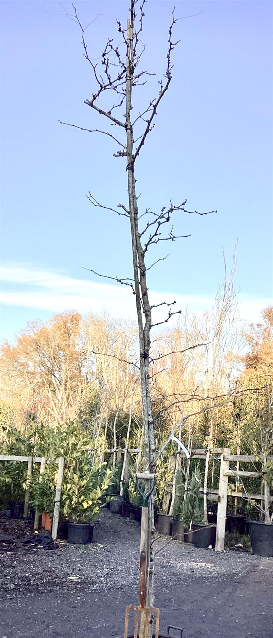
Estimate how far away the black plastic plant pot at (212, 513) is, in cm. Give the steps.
Edges: (212, 502), (212, 524)
Real size ≈ 37.3 cm
Size in the image = 524 - 502 = 22 px
Focal length ≈ 510 px
Distance = focal length × real size / size in the image = 510 × 37.3 / 22 = 864.7 cm
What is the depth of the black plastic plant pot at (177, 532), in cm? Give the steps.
Edges: (178, 519), (178, 541)
Real size ≈ 34.1 cm
Size in the image = 541 - 519 = 22 px
Distance = focal length × real size / size in the image = 510 × 34.1 / 22 = 790.5 cm
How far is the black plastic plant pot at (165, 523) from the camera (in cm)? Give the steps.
Edges: (165, 514), (163, 535)
Real size ≈ 35.7 cm
Size in the image = √((165 - 163)² + (535 - 514)²) = 21 px
Distance = focal length × real size / size in the image = 510 × 35.7 / 21 = 867.0 cm
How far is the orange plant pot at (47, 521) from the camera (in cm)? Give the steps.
Edges: (47, 513), (45, 530)
Real size ≈ 26.4 cm
Size in the image = √((47 - 45)² + (530 - 513)²) = 17 px
Distance = focal length × real size / size in the image = 510 × 26.4 / 17 = 792.0 cm
